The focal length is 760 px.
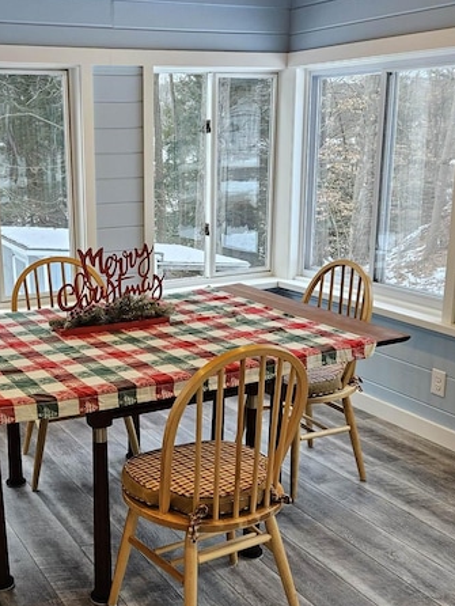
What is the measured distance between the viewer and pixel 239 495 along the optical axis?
2.18m

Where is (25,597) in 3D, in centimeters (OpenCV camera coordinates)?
(-69, 100, 250)

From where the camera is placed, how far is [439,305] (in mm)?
3965

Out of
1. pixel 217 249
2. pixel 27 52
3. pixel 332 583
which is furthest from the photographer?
pixel 217 249

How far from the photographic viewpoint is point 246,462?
7.78 ft

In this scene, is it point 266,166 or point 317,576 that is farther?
point 266,166

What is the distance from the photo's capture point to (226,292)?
3608 mm

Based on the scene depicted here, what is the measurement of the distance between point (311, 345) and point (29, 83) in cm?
224

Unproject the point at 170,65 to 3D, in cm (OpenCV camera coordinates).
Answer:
(-32, -130, 426)

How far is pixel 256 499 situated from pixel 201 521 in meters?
0.17

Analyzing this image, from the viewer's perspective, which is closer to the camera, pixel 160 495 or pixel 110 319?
pixel 160 495

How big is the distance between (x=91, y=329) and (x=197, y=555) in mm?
973

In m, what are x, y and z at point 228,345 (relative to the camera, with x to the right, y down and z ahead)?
(0.00, 0.15, 2.69)

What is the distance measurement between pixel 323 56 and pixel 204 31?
0.68 meters

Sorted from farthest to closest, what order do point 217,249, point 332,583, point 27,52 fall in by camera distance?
1. point 217,249
2. point 27,52
3. point 332,583

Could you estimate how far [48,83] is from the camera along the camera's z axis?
4.01m

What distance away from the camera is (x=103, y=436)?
236 centimetres

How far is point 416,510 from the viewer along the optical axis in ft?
10.5

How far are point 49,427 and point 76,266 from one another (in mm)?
882

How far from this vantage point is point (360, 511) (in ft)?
10.4

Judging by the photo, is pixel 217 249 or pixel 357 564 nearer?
pixel 357 564

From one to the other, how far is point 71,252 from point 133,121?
2.60ft

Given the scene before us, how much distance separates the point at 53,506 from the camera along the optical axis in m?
3.13
